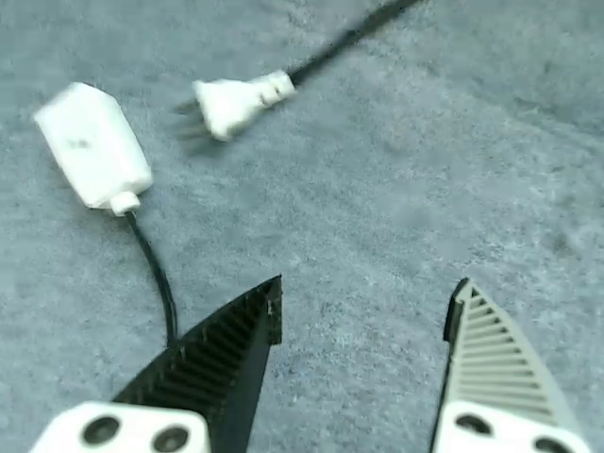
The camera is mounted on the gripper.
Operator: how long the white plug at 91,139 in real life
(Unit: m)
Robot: 0.056 meters
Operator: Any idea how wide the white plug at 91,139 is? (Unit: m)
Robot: 0.032 meters
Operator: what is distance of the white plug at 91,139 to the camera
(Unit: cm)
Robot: 17.6 centimeters
